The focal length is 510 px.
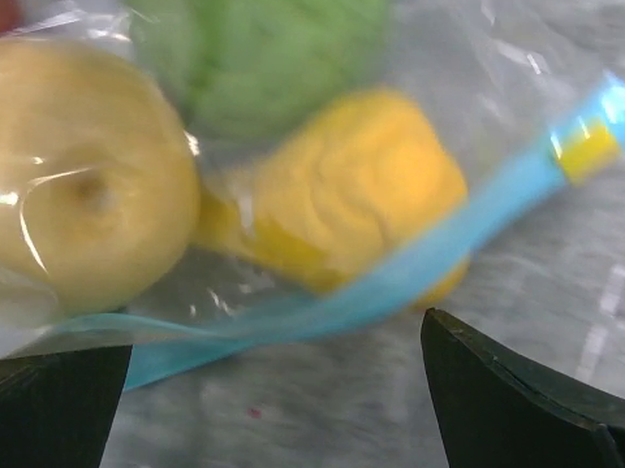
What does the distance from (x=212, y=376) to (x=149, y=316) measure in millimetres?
30

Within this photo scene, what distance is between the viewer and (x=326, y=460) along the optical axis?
171mm

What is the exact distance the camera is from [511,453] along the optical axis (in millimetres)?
89

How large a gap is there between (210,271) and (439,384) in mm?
83

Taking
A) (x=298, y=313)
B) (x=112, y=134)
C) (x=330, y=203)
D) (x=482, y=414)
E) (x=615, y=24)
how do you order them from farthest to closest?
(x=615, y=24), (x=298, y=313), (x=330, y=203), (x=112, y=134), (x=482, y=414)

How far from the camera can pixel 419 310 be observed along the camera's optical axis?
17.9cm

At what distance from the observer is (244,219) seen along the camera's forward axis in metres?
0.157

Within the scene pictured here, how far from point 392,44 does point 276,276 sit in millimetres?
96

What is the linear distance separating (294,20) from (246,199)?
0.176 feet

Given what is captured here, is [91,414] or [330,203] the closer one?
[91,414]

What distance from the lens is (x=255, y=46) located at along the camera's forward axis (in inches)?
5.90

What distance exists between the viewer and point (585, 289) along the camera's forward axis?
18.1 centimetres

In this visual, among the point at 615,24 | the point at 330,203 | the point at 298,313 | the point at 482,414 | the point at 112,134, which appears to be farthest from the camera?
the point at 615,24

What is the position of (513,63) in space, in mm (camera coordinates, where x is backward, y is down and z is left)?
(-192, -62, -73)

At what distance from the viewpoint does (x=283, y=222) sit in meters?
0.151

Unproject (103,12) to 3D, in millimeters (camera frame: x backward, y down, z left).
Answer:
(-179, -78, 73)

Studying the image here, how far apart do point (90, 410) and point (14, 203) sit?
51 mm

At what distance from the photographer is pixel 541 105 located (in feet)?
0.623

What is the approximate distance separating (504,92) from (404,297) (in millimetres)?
90

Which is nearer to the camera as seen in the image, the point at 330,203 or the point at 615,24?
the point at 330,203

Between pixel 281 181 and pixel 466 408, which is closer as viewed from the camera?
pixel 466 408

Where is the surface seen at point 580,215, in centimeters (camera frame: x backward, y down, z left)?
(-18.5, -0.7, -9.5)

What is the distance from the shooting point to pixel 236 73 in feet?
0.498
